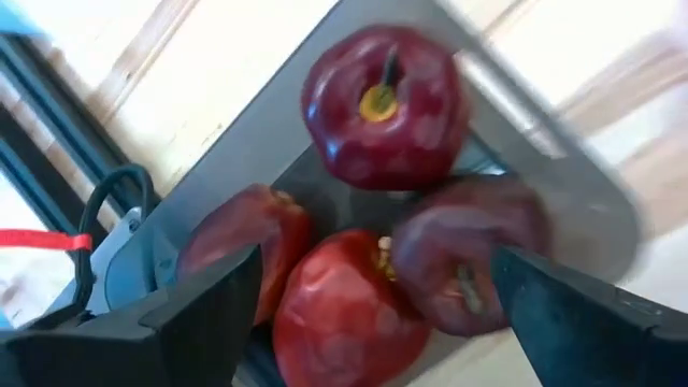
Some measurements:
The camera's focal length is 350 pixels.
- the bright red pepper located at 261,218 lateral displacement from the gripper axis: left by 2.0 inches
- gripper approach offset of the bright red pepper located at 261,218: 2.3 inches
